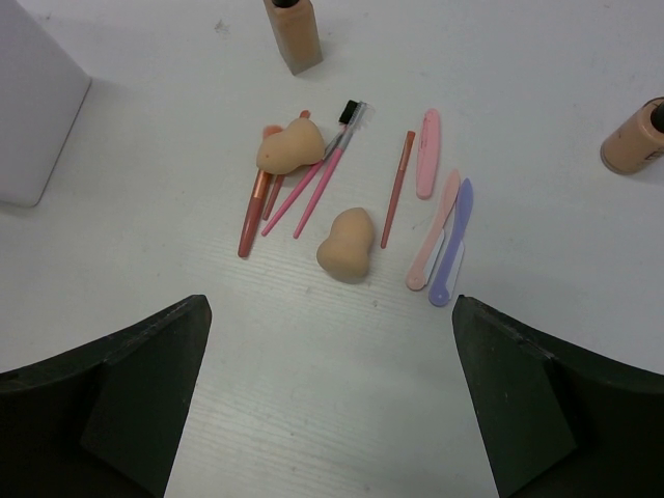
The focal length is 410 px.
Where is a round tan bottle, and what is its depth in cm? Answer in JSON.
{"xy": [635, 144], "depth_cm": 28.6}
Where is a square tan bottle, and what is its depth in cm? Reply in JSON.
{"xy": [292, 16], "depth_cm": 31.0}
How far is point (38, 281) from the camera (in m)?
0.351
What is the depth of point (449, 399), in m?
0.292
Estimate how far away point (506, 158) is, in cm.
32.9
